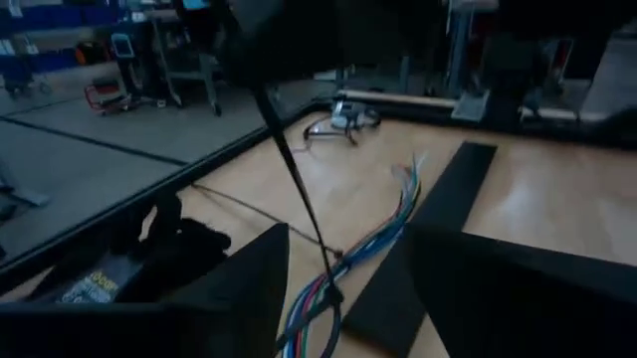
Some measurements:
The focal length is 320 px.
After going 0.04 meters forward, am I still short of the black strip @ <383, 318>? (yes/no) yes
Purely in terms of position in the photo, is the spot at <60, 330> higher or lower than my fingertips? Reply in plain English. In the photo, the spot at <60, 330> appears lower than the fingertips.
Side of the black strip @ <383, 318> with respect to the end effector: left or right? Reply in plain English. From the hand's current position, the black strip @ <383, 318> is to the right.
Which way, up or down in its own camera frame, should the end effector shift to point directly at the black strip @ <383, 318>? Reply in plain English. To be aimed dead at the black strip @ <383, 318>, I should move in my camera view down.
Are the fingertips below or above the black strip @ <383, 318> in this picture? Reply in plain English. The fingertips appear above the black strip @ <383, 318> in the picture.
